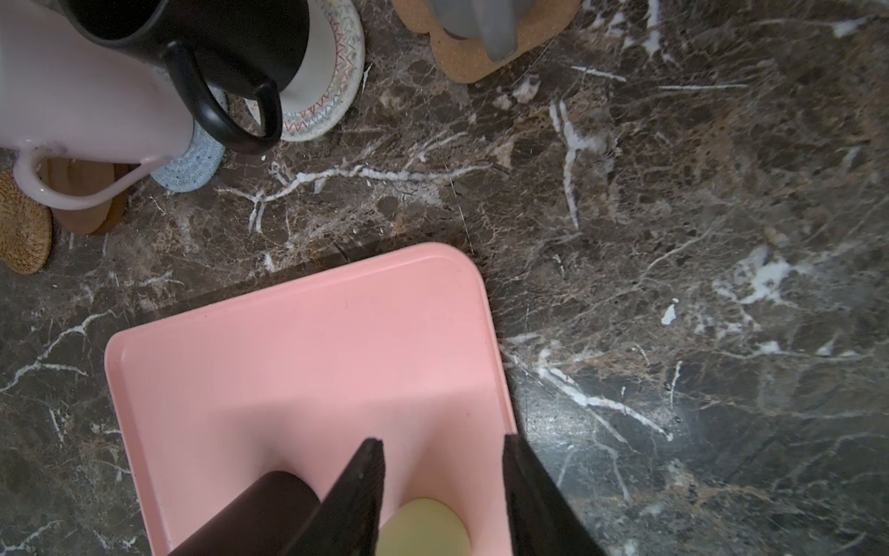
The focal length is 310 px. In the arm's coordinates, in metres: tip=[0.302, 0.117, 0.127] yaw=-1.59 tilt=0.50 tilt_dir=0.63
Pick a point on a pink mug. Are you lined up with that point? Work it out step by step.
Pink mug: at (88, 105)
Spot straight below the gripper: (493, 349)
Gap right in the picture ≈ -0.235 m
Gap up in the picture ≈ 0.139 m
Picture right, in the arm's axes = (cos(yaw), sin(yaw)) = (cos(-1.59), sin(-1.59)) = (-0.019, -1.000)
Picture up, in the arm's axes = (-sin(yaw), cos(yaw)) = (1.000, -0.019)
Move = gap right × picture right + gap up × picture up = -0.235 × (-0.019, -1.000) + 0.139 × (1.000, -0.019) = (0.143, 0.232) m
Target = tip + move = (0.302, 0.117) + (0.143, 0.232) = (0.445, 0.349) m
Distance to move = √(0.143² + 0.232²) = 0.273 m
Lined up (within 0.02 m)? 0.273 ≥ 0.02, so no
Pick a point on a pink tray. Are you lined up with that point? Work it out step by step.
Pink tray: at (254, 385)
Spot straight below the gripper: (493, 349)
Gap right in the picture ≈ -0.203 m
Gap up in the picture ≈ -0.050 m
Picture right, in the arm's axes = (cos(yaw), sin(yaw)) = (cos(-1.59), sin(-1.59)) = (-0.019, -1.000)
Picture up, in the arm's axes = (-sin(yaw), cos(yaw)) = (1.000, -0.019)
Move = gap right × picture right + gap up × picture up = -0.203 × (-0.019, -1.000) + (-0.050) × (1.000, -0.019) = (-0.046, 0.204) m
Target = tip + move = (0.302, 0.117) + (-0.046, 0.204) = (0.256, 0.321) m
Distance to move = √((-0.046)² + 0.204²) = 0.209 m
Lined up (within 0.02 m)? 0.209 ≥ 0.02, so no
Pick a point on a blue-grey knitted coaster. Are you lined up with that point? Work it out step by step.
Blue-grey knitted coaster: at (186, 174)
Spot straight below the gripper: (493, 349)
Gap right in the picture ≈ -0.260 m
Gap up in the picture ≈ 0.116 m
Picture right, in the arm's axes = (cos(yaw), sin(yaw)) = (cos(-1.59), sin(-1.59)) = (-0.019, -1.000)
Picture up, in the arm's axes = (-sin(yaw), cos(yaw)) = (1.000, -0.019)
Move = gap right × picture right + gap up × picture up = -0.260 × (-0.019, -1.000) + 0.116 × (1.000, -0.019) = (0.121, 0.258) m
Target = tip + move = (0.302, 0.117) + (0.121, 0.258) = (0.423, 0.375) m
Distance to move = √(0.121² + 0.258²) = 0.285 m
Lined up (within 0.02 m)? 0.285 ≥ 0.02, so no
